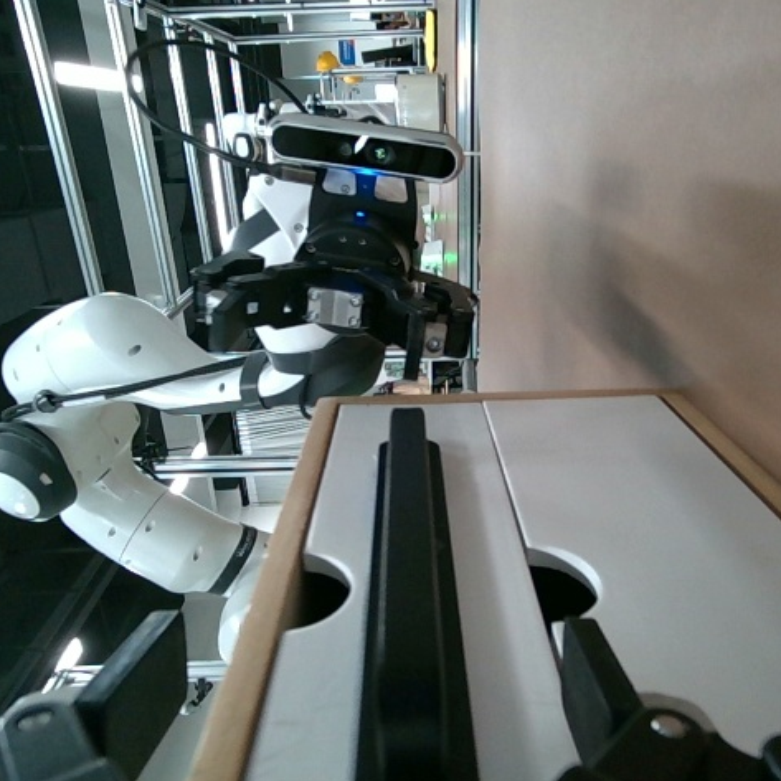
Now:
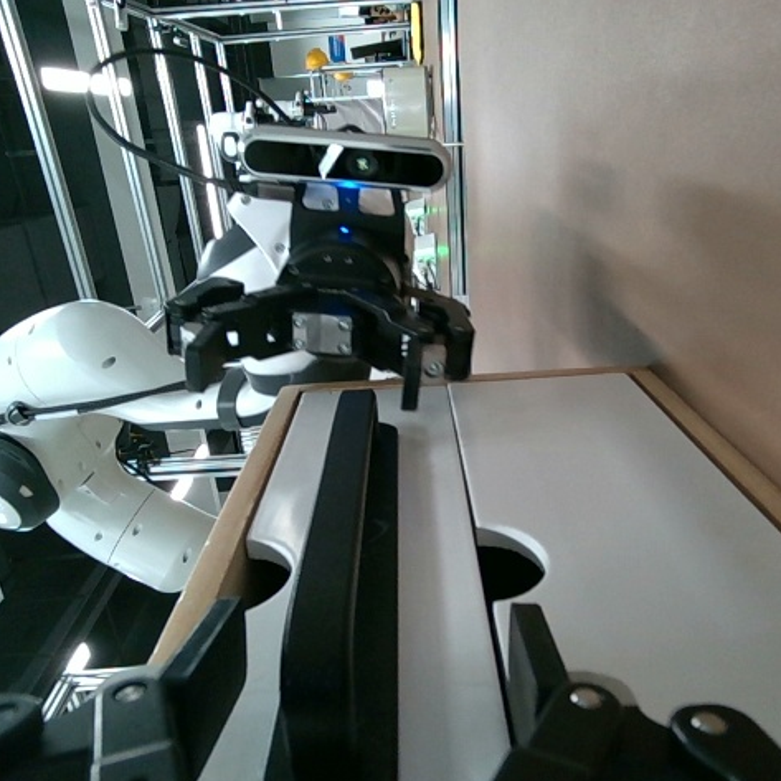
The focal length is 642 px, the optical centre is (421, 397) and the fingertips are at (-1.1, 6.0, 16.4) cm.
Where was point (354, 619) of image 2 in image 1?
[441, 636]
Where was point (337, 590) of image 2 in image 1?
[421, 608]
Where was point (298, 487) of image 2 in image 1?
[349, 502]
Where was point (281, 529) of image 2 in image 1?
[337, 543]
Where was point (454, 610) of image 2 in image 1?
[515, 629]
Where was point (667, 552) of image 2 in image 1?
[715, 579]
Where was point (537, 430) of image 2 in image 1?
[576, 451]
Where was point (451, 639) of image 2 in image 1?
[515, 658]
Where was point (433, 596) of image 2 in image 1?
[493, 615]
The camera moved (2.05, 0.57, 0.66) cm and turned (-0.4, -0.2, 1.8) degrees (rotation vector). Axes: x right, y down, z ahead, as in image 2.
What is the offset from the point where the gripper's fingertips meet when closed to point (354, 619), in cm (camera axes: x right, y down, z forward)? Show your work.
Match in image 1: (441, 636)
Lens distortion: small
Without the rotation = (441, 636) rotated by (0.4, 0.2, -1.8) degrees = (451, 630)
Shift in x = 451 - 354 = 97 px
Pixels from centre = 451 - 421 = 30 px
Depth = (focal length * move right - pixels from centre * move ahead) / shift = (642 * 2.05 - 30 * 0.66) / 97 = (1316.1 - 19.8) / 97 = 1296.3 / 97 = 13.4 cm
Right of the camera = (x - centre x) * depth / focal length = (354 - 421) * 13.4 / 642 = -1.4 cm
Down from the camera = (y - centre y) * depth / focal length = (619 - 397) * 13.4 / 642 = 4.6 cm
Offset = (right, down, depth) - fingertips = (-1.4, 4.6, 13.4) - (-1.1, 6.0, 16.4) = (-0.3, -1.4, -3.0) cm
Would closing now pinch that exact spot? maybe
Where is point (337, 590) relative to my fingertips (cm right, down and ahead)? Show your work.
Match in image 1: (421, 608)
Lens distortion: small
Without the rotation = (421, 608) rotated by (0.4, 0.2, -1.8) degrees = (430, 603)
Shift in x = 430 - 337 = 93 px
Pixels from centre = 430 - 421 = 9 px
Depth = (focal length * move right - pixels from centre * move ahead) / shift = (642 * 2.05 - 9 * 0.66) / 93 = (1316.1 - 5.94) / 93 = 1310.16 / 93 = 14.1 cm
Right of the camera = (x - centre x) * depth / focal length = (337 - 421) * 14.1 / 642 = -1.8 cm
Down from the camera = (y - centre y) * depth / focal length = (590 - 397) * 14.1 / 642 = 4.2 cm
Offset = (right, down, depth) - fingertips = (-1.8, 4.2, 14.1) - (-1.1, 6.0, 16.4) = (-0.7, -1.8, -2.3) cm
Would closing now pinch that exact spot? no
